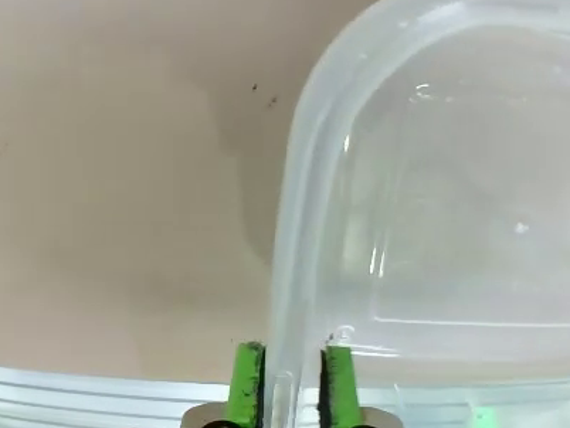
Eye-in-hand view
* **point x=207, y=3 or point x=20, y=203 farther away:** Point x=20, y=203
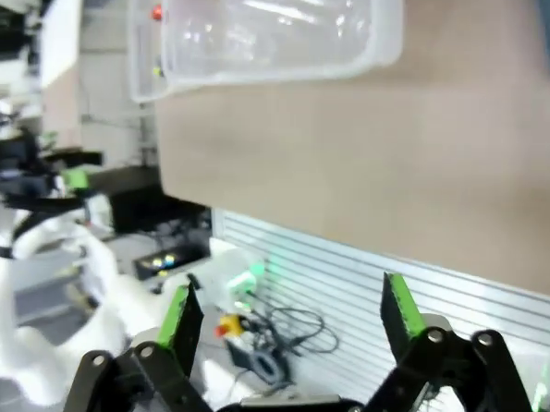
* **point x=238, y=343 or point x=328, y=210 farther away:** Point x=238, y=343
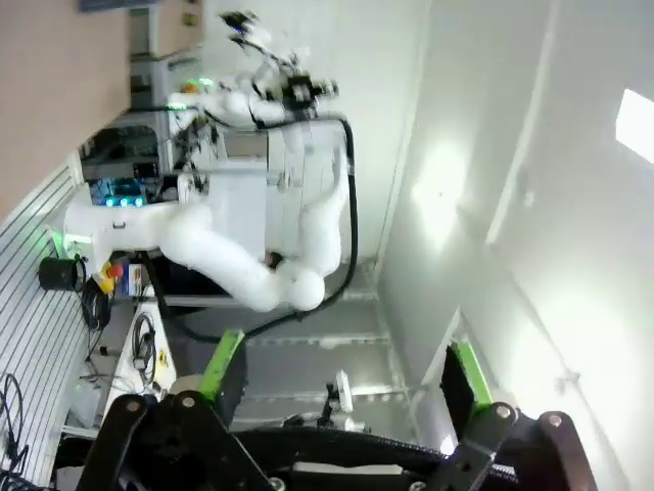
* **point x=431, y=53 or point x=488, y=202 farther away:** Point x=431, y=53
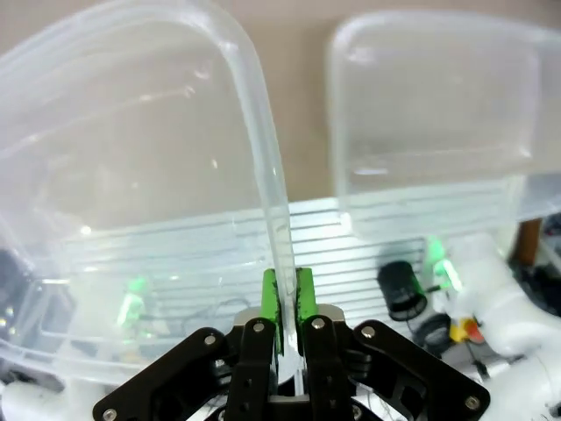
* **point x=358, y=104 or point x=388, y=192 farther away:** Point x=388, y=192
